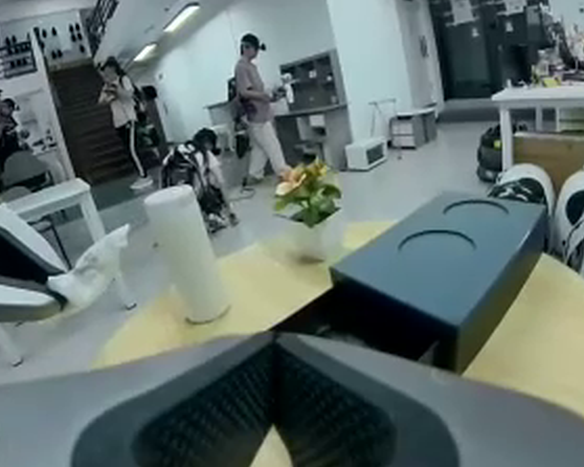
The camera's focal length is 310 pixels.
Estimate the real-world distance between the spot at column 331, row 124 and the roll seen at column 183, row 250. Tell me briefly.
~10.8 ft
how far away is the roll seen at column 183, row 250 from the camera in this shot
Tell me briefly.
1.2 ft.
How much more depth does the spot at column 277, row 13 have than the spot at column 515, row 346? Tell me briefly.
9.9 ft farther.
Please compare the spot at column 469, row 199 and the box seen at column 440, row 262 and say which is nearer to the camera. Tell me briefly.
The box seen at column 440, row 262 is nearer the lens.
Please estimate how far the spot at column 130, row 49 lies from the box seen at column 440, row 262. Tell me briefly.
Around 20.3 ft, point to point.
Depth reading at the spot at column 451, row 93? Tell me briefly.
Looks like 15.1 ft.
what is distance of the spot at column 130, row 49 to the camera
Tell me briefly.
It's about 15.1 ft away.
